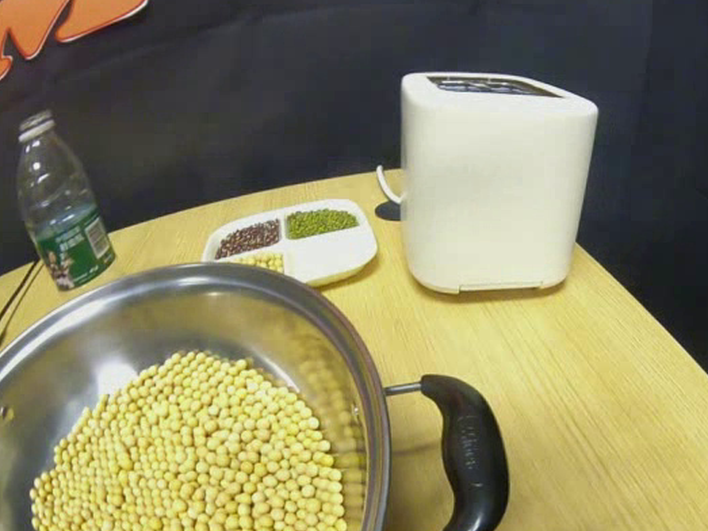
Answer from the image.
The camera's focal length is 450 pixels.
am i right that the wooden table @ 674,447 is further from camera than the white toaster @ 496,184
No
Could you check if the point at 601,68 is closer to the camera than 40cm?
No
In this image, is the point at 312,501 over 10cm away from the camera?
Yes
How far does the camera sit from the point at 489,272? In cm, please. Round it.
Somewhere near 31cm.
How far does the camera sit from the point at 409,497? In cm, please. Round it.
About 19cm from the camera.
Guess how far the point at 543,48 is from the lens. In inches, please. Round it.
The camera is 24in from the point at 543,48.
